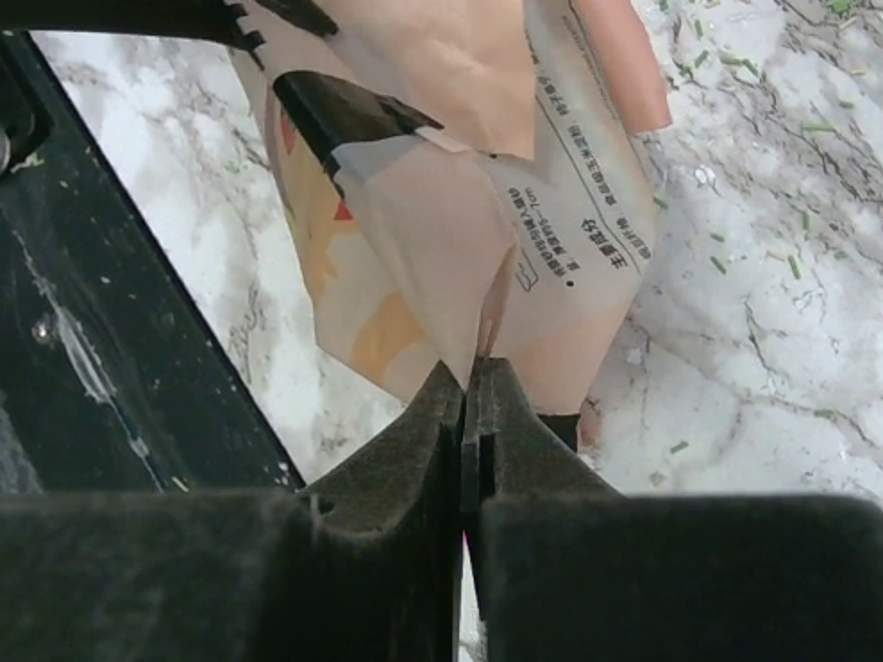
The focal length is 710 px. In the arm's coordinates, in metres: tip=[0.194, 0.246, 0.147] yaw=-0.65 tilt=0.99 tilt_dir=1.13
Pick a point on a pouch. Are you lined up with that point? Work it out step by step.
Pouch: pixel (449, 190)
Going straight down, the gripper lands at: (583, 353)
Offset right in the image ≈ 0.002 m
Offset up in the image ≈ 0.035 m
Image right, in the arm's axes = (cos(yaw), sin(yaw)) = (cos(-0.65), sin(-0.65)) = (0.796, -0.605)
Image up, in the arm's axes = (-sin(yaw), cos(yaw)) = (0.605, 0.796)
Move = offset right × image right + offset up × image up = 0.002 × (0.796, -0.605) + 0.035 × (0.605, 0.796) = (0.023, 0.027) m
Goal = tip + move = (0.194, 0.246) + (0.023, 0.027) = (0.217, 0.273) m
Distance to move = √(0.023² + 0.027²) = 0.035 m
Lined up (within 0.02 m)? 0.035 ≥ 0.02, so no
